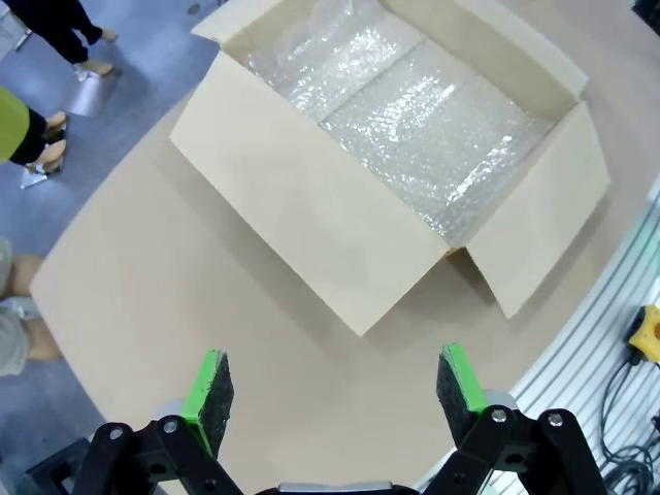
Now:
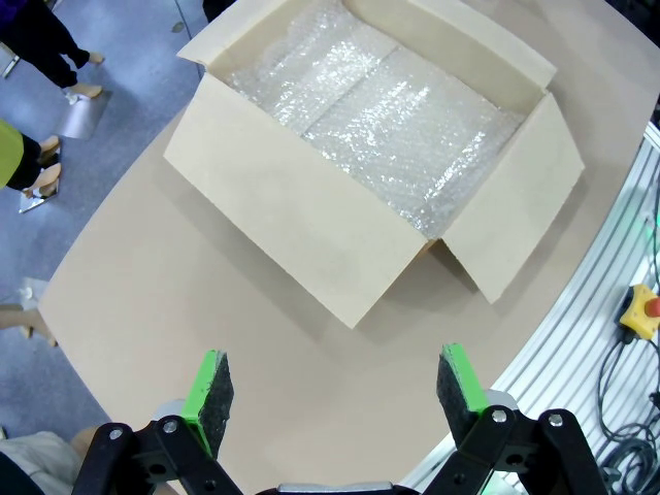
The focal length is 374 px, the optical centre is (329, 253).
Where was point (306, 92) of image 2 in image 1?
[326, 79]
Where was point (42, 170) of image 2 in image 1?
[47, 146]
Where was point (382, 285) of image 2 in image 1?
[396, 292]
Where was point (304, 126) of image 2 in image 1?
[322, 115]
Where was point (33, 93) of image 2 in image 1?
[43, 67]
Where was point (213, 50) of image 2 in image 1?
[230, 28]
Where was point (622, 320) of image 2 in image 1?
[631, 340]
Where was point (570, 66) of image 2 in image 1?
[599, 76]
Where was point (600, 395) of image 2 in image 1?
[603, 415]
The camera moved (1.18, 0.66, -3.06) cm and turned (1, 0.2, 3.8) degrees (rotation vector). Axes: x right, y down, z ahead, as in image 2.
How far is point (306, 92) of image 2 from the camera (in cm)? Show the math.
In image 1: (326, 79)
Lens distortion: too large to triangulate
Depth ≈ 50.2 cm
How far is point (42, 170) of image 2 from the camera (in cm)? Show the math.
In image 1: (47, 146)
Lens distortion: too large to triangulate
Depth ≈ 150.0 cm
